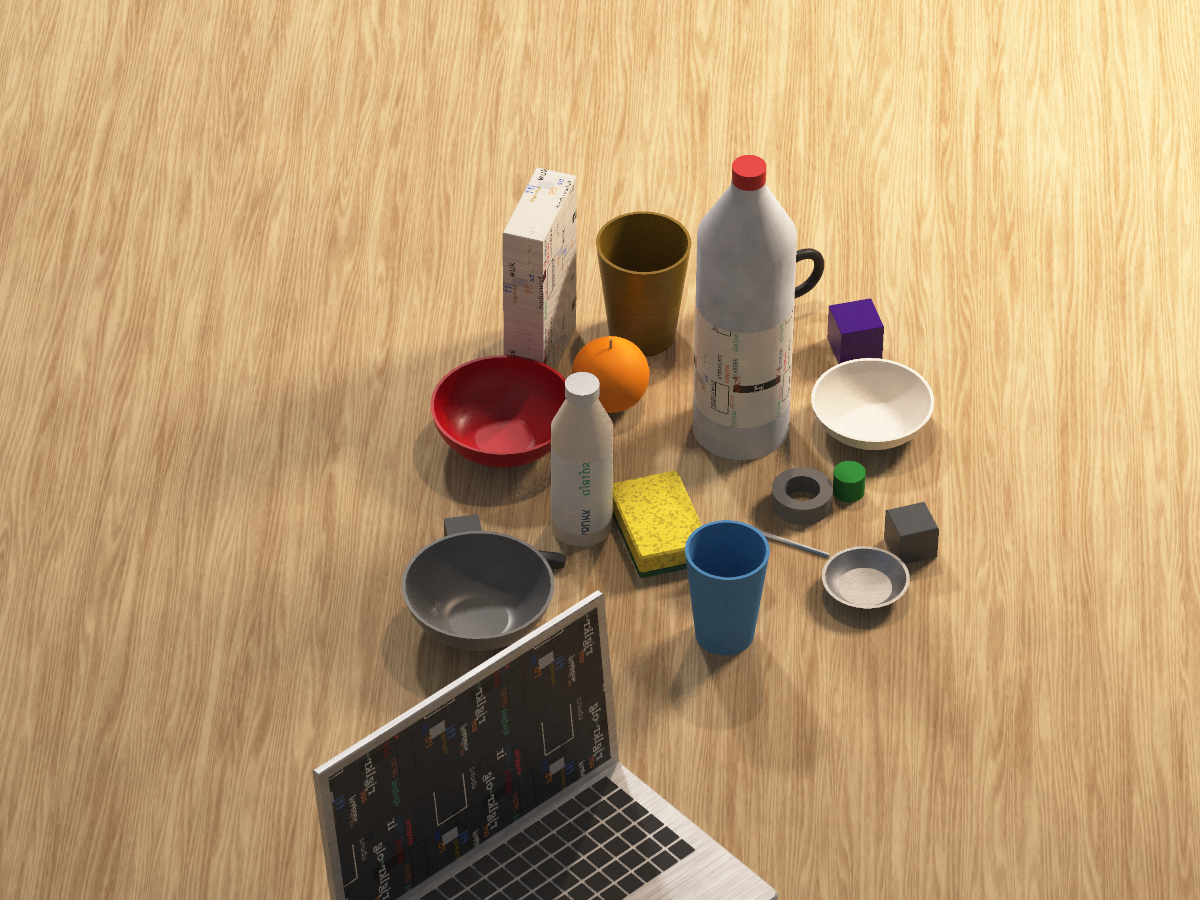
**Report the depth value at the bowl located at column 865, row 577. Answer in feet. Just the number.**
14.6

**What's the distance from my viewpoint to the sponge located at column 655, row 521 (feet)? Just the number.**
14.6

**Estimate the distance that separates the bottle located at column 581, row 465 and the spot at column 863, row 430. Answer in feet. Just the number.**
1.0

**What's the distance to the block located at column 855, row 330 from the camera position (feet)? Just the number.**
15.2

